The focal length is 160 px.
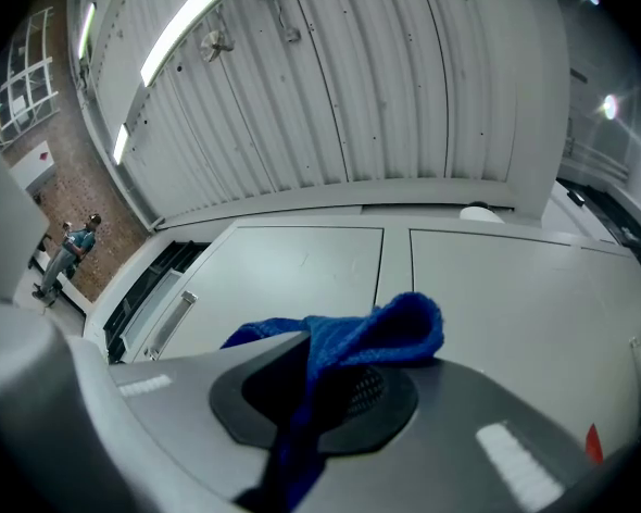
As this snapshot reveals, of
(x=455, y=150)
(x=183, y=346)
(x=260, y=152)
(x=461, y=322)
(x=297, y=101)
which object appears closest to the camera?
(x=461, y=322)

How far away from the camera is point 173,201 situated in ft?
7.319

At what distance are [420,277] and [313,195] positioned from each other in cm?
127.0

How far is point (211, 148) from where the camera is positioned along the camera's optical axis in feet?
4.294

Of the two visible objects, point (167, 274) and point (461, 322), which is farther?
point (167, 274)

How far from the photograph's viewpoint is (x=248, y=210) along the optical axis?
153.3cm

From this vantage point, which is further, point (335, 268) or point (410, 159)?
point (410, 159)

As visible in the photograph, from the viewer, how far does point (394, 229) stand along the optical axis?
0.594 ft

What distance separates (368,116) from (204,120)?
58.99 inches

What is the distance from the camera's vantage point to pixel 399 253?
0.154m

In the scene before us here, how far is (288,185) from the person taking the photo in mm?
1413

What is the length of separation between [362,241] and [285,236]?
10.7cm

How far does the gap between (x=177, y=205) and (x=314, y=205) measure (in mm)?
2733

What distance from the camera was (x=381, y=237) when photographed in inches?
6.97

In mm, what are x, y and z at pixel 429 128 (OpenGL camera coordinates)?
(692, 802, -758)

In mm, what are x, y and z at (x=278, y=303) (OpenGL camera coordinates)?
(-39, -44, -146)

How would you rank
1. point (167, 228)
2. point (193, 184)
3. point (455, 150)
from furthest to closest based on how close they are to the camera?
point (167, 228) > point (193, 184) > point (455, 150)

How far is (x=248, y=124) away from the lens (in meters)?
1.067

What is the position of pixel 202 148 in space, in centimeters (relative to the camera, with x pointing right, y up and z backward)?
(-125.9, 114.9, -132.5)

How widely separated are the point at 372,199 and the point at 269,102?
1053mm

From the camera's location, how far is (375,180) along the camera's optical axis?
1126mm

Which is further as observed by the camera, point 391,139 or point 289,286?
point 391,139

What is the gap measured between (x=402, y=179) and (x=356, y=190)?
345mm
